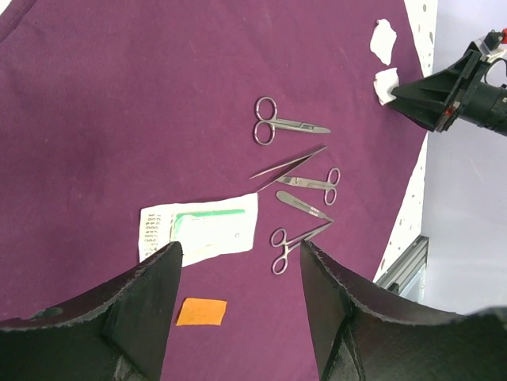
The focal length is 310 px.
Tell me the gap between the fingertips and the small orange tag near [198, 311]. about 17.9 centimetres
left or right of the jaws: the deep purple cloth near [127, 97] left
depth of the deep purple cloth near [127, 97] about 21.5 centimetres
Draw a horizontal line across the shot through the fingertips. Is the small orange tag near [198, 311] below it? yes
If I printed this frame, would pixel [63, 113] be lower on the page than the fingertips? no
